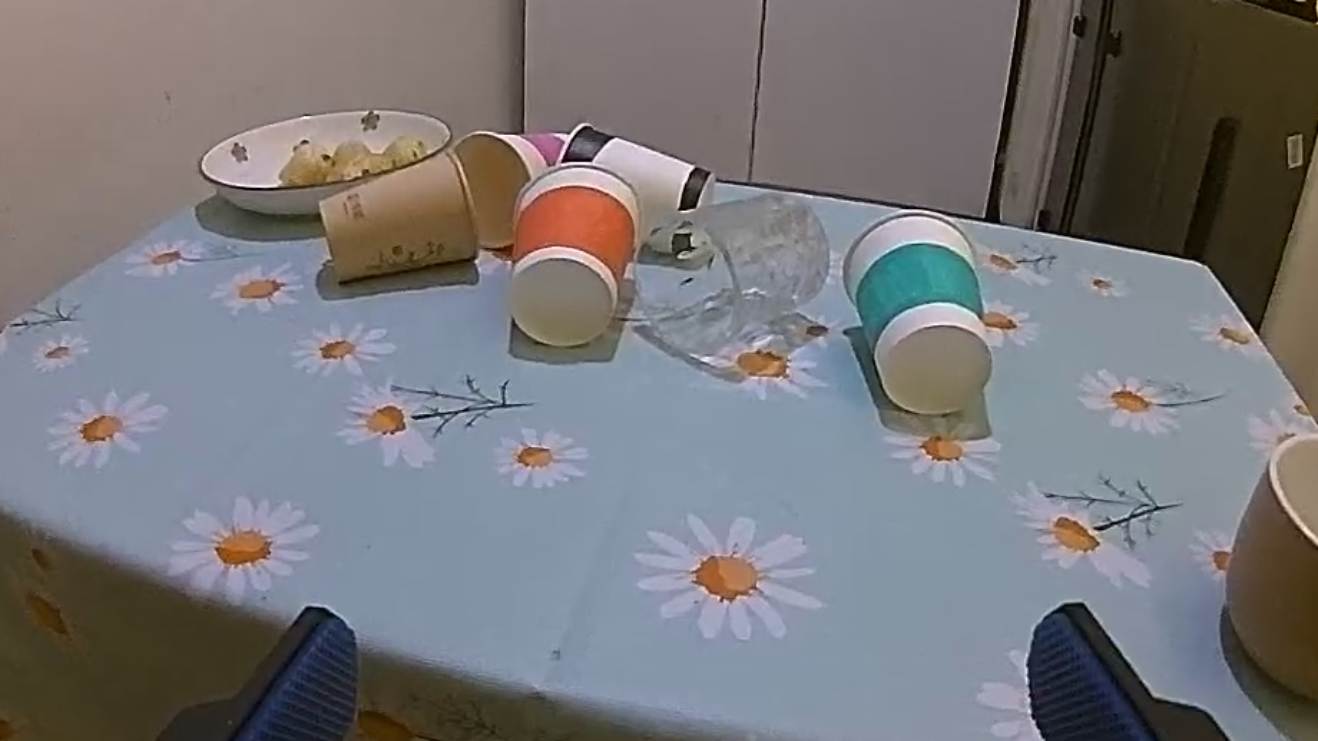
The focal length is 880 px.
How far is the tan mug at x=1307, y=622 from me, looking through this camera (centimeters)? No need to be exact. Around 24 centimeters
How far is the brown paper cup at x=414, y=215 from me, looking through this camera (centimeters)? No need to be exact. Around 49 centimeters
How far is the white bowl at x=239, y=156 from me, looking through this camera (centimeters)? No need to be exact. Around 65 centimeters
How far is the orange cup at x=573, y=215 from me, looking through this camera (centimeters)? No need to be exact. Around 46 centimeters
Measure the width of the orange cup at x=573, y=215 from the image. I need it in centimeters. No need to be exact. Around 6 centimeters
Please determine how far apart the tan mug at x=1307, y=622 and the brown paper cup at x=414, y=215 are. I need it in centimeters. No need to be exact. Around 48 centimeters
